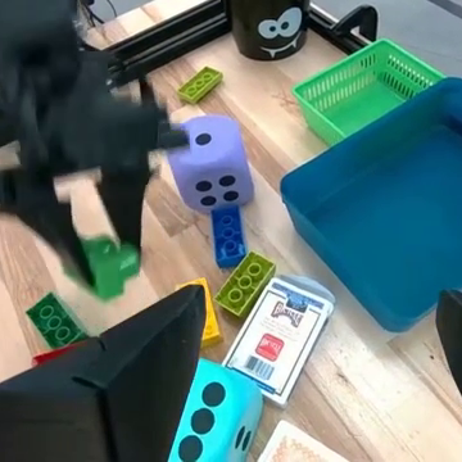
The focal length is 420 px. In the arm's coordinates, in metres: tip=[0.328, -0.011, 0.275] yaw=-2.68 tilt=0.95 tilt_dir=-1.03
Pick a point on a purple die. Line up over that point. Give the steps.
Purple die: at (209, 166)
Spot straight below the gripper: (334, 443)
Gap right in the image ~ -0.108 m
Gap up in the image ~ 0.241 m
Image right, in the arm's axes = (cos(yaw), sin(yaw)) = (cos(-2.68), sin(-2.68)) = (-0.895, -0.445)
Image up, in the arm's axes = (-sin(yaw), cos(yaw)) = (0.445, -0.895)
Move = gap right * image right + gap up * image up = -0.108 * (-0.895, -0.445) + 0.241 * (0.445, -0.895) = (0.204, -0.168) m
New position = tip + move = (0.328, -0.011) + (0.204, -0.168) = (0.532, -0.179) m
Length of the move = sqrt(0.204**2 + (-0.168)**2) = 0.264 m
Lined up before the move (within 0.02 m)? 0.264 >= 0.02, so no
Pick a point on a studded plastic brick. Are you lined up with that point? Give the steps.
Studded plastic brick: at (226, 223)
Spot straight below the gripper: (334, 443)
Gap right in the image ~ -0.102 m
Gap up in the image ~ 0.213 m
Image right, in the arm's axes = (cos(yaw), sin(yaw)) = (cos(-2.68), sin(-2.68)) = (-0.895, -0.445)
Image up, in the arm's axes = (-sin(yaw), cos(yaw)) = (0.445, -0.895)
Move = gap right * image right + gap up * image up = -0.102 * (-0.895, -0.445) + 0.213 * (0.445, -0.895) = (0.186, -0.145) m
New position = tip + move = (0.328, -0.011) + (0.186, -0.145) = (0.514, -0.156) m
Length of the move = sqrt(0.186**2 + (-0.145)**2) = 0.236 m
Lined up (within 0.02 m)? 0.236 >= 0.02, so no
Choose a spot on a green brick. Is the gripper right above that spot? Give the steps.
Green brick: at (244, 286)
Spot straight below the gripper: (334, 443)
Gap right in the image ~ -0.080 m
Gap up in the image ~ 0.140 m
Image right, in the arm's axes = (cos(yaw), sin(yaw)) = (cos(-2.68), sin(-2.68)) = (-0.895, -0.445)
Image up, in the arm's axes = (-sin(yaw), cos(yaw)) = (0.445, -0.895)
Move = gap right * image right + gap up * image up = -0.080 * (-0.895, -0.445) + 0.140 * (0.445, -0.895) = (0.134, -0.090) m
New position = tip + move = (0.328, -0.011) + (0.134, -0.090) = (0.462, -0.101) m
Length of the move = sqrt(0.134**2 + (-0.090)**2) = 0.161 m
Lined up (within 0.02 m)? 0.161 >= 0.02, so no
